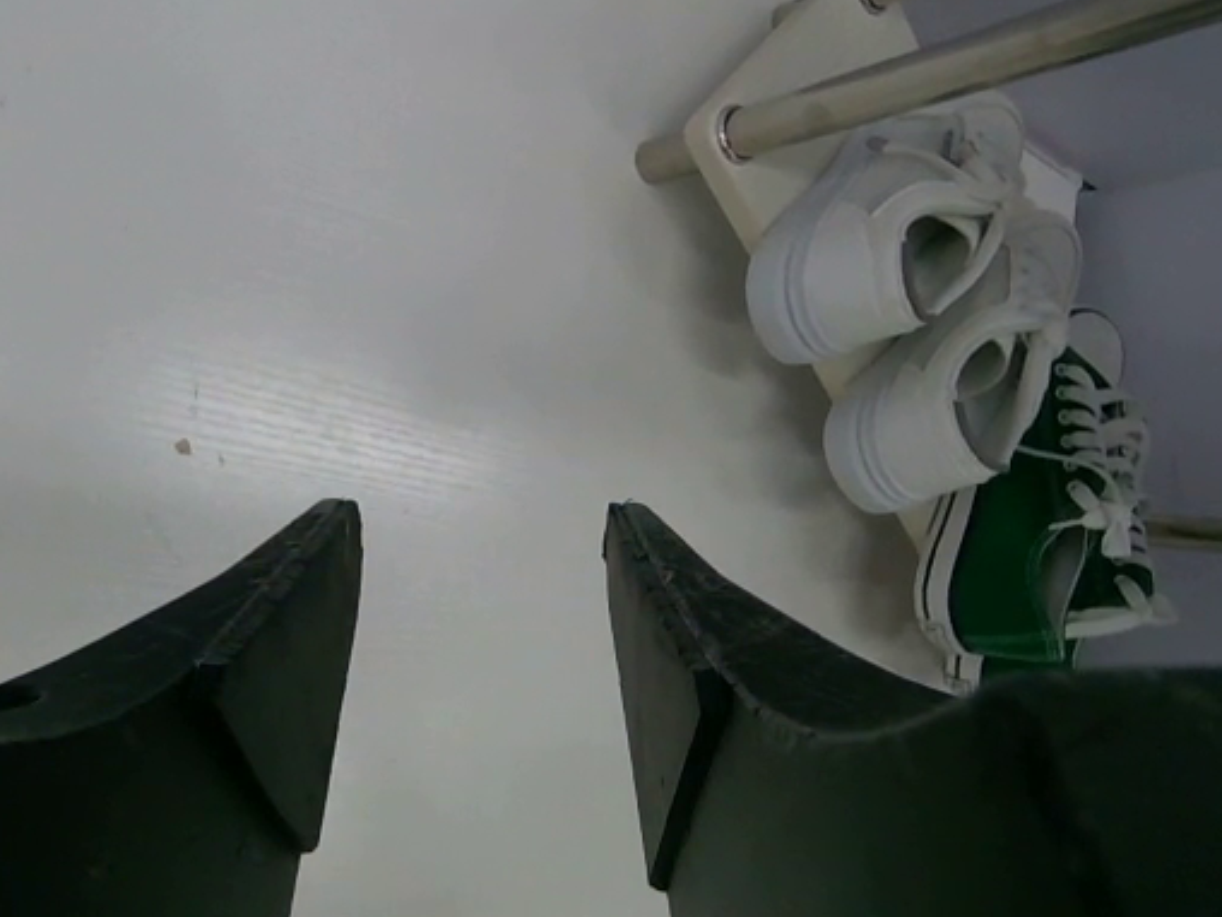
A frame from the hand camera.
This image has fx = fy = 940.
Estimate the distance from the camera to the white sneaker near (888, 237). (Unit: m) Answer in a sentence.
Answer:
The distance between the lens and the white sneaker near (888, 237) is 0.434 metres.
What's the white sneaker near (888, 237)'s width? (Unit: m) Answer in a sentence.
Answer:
The white sneaker near (888, 237) is approximately 0.095 metres in width.
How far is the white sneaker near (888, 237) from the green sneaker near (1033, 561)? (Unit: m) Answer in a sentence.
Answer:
Measured point to point, the white sneaker near (888, 237) and the green sneaker near (1033, 561) are 0.229 metres apart.
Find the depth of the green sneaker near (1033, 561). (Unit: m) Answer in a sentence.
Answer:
Judging by eye, the green sneaker near (1033, 561) is 0.534 metres from the camera.
